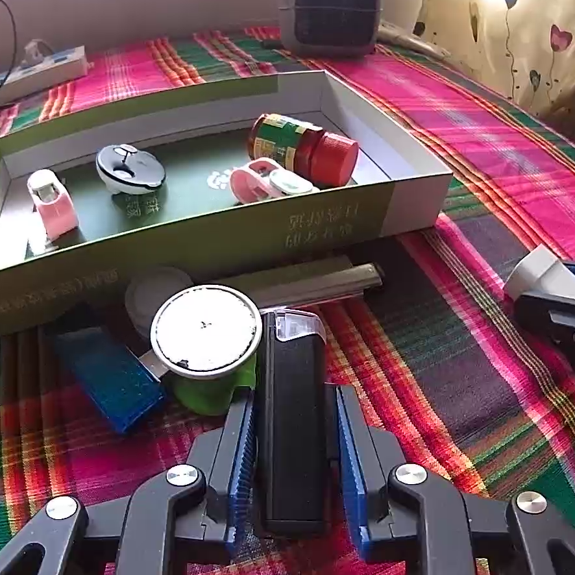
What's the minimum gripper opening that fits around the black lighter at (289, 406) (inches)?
~0.7in
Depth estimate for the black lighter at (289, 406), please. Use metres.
~0.102m
